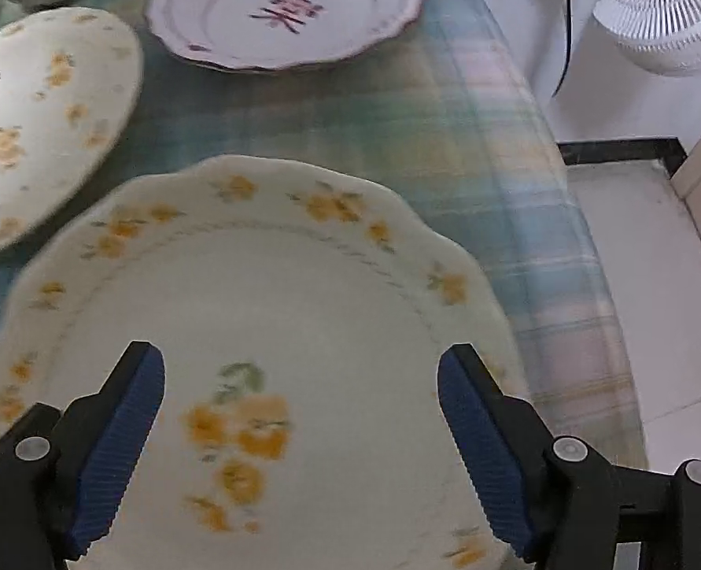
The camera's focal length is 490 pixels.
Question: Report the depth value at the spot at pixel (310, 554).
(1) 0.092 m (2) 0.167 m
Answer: 2

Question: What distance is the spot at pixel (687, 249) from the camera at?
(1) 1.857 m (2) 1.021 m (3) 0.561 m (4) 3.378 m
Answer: 2

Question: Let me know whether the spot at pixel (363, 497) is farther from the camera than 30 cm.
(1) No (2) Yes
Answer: 1

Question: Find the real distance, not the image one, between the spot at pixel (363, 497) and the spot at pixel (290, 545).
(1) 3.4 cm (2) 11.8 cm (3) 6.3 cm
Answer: 1

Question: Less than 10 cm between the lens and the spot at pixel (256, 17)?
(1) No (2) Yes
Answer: 1

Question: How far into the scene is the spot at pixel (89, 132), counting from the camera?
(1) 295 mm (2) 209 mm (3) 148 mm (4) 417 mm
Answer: 2

